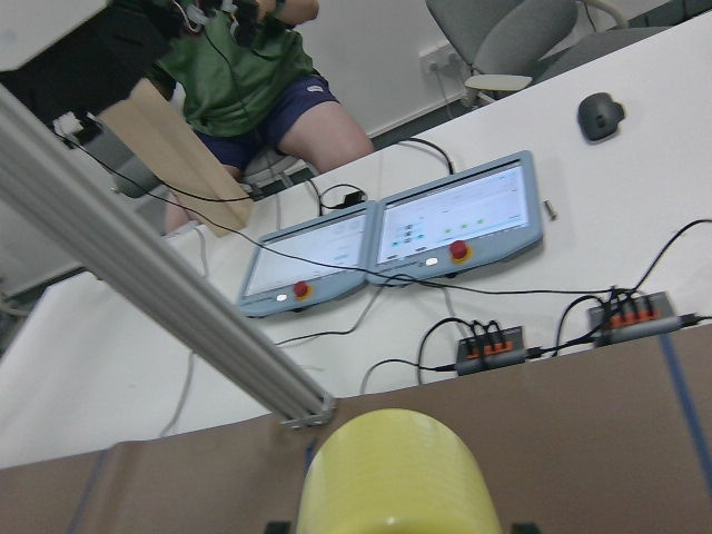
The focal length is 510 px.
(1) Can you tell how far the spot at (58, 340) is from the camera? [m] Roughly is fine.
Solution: About 1.38m.
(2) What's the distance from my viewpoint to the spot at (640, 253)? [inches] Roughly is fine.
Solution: It's 27in away.
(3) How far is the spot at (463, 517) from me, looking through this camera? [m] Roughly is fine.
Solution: Estimated at 0.14m.
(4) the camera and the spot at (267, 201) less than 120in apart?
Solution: yes
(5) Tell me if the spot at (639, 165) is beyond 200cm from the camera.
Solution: no
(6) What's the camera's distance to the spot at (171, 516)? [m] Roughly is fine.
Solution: Somewhere near 0.67m.
